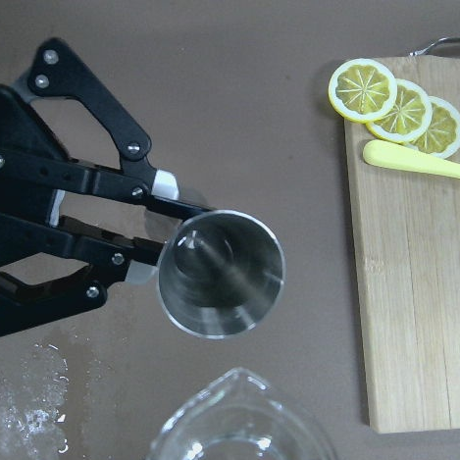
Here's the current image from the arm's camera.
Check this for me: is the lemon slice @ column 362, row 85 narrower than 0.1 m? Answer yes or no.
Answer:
Yes
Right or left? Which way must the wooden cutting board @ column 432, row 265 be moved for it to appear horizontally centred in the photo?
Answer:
Left
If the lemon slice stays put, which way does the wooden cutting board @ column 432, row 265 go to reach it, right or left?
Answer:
Left
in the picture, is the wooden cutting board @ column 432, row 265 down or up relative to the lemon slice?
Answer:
Down
